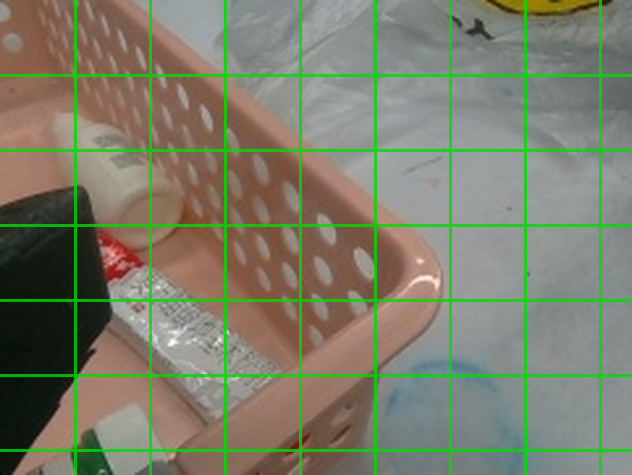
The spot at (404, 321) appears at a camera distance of 4.3 in.
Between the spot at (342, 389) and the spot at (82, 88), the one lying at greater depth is the spot at (82, 88).
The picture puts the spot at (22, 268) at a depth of 2.7 in.
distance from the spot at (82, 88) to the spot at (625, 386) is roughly 10.6 in
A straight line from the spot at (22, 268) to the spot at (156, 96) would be 5.9 in long.
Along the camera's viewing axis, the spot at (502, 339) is 8.1 in out.
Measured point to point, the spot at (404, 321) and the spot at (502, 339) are 4.3 in apart.
